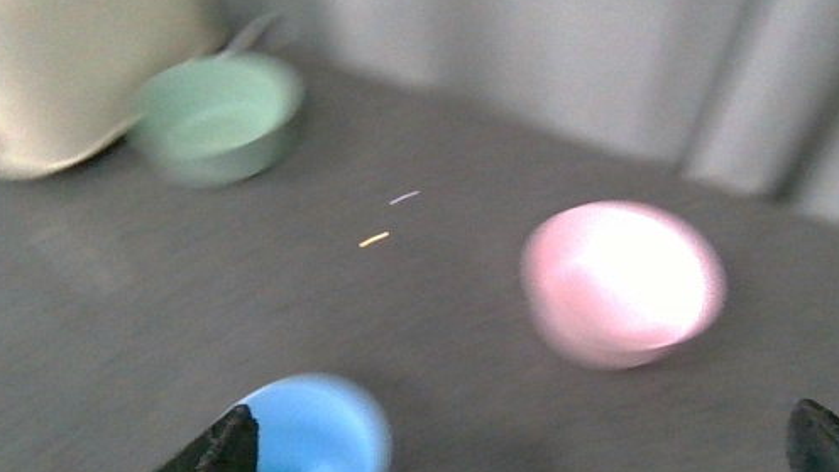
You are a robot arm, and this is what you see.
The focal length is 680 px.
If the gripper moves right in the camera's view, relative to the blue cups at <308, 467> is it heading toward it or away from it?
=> away from it
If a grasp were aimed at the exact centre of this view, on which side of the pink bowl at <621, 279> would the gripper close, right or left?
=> left
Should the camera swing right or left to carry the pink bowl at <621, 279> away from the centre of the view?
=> left
